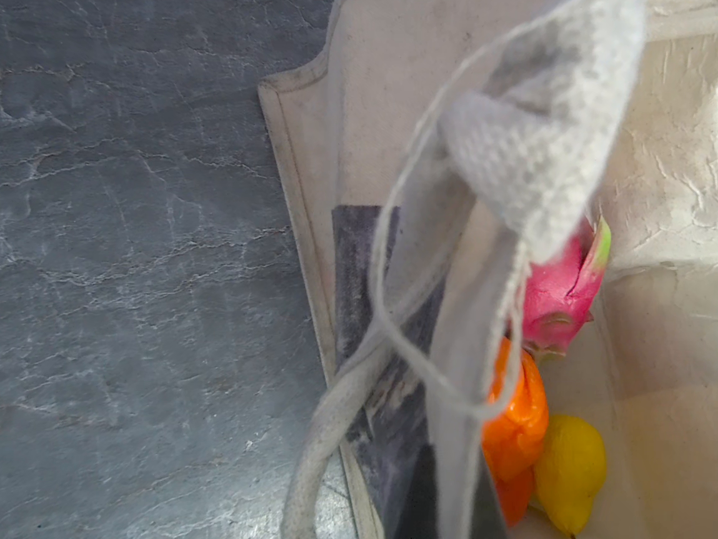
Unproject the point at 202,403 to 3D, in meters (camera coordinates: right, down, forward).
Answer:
(-0.092, 0.076, 0.292)

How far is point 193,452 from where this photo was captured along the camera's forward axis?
11.44 inches

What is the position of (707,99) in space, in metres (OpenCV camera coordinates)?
(0.177, -0.080, 0.178)

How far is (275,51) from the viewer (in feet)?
1.01

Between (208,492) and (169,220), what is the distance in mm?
158

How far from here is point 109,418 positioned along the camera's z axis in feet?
0.92

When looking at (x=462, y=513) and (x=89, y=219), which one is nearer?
(x=462, y=513)

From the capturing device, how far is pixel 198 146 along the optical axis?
294 millimetres

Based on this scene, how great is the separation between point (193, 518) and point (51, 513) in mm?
69

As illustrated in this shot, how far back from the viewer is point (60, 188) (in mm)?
278

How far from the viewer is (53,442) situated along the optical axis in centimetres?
27.6

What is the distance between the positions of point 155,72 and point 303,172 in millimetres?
107

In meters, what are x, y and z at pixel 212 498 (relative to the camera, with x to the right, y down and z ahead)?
(-0.085, 0.129, 0.293)

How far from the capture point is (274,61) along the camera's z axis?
30.7 centimetres

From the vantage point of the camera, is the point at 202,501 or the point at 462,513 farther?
the point at 202,501

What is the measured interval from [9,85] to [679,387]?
17.62 inches

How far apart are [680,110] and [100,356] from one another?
13.81 inches

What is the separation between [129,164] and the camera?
0.28 m

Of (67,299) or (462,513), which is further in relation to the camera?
(67,299)

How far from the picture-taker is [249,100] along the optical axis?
11.88 inches

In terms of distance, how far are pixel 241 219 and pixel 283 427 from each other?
0.13 meters
